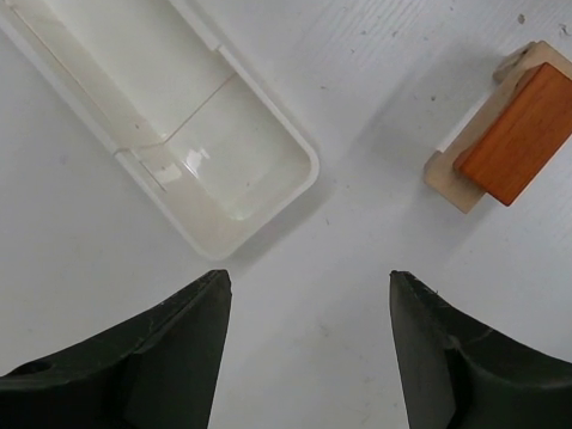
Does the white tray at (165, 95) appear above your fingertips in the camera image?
Yes.
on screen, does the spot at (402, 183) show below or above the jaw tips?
In the photo, the spot at (402, 183) is above the jaw tips.
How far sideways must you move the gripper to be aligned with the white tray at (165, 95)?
Roughly 4.2 in to the left for the white tray at (165, 95).
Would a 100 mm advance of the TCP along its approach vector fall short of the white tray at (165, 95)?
yes
